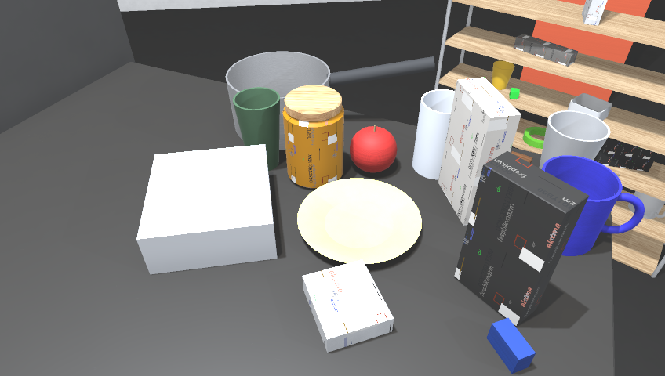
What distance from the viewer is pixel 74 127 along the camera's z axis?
809 mm

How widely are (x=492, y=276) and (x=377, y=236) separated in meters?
0.156

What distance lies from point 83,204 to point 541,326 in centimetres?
61.0

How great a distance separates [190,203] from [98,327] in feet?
0.548

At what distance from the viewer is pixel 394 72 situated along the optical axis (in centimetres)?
73.9

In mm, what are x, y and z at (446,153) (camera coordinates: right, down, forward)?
(158, -47, 645)

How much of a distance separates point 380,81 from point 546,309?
230.8 cm

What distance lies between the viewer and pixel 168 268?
0.555 metres

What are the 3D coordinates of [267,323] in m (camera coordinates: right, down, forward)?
(-0.070, 0.148, 0.505)

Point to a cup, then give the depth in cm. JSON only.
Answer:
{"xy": [259, 120], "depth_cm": 64.3}

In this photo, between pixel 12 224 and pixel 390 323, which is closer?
pixel 390 323

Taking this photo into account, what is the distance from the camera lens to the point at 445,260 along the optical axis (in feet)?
1.882

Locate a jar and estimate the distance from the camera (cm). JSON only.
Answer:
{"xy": [314, 135], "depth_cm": 61.4}

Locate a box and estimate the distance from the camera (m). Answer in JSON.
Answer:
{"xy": [347, 305], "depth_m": 0.493}

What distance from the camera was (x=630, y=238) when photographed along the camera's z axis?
67.60 inches

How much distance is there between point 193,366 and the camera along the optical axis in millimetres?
466

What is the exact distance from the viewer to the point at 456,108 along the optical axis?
0.597m

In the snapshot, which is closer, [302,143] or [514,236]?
[514,236]

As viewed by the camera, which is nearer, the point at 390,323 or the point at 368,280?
the point at 390,323

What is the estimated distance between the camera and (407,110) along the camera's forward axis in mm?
2445

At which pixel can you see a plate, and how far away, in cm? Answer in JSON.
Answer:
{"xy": [359, 221], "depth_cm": 62.1}
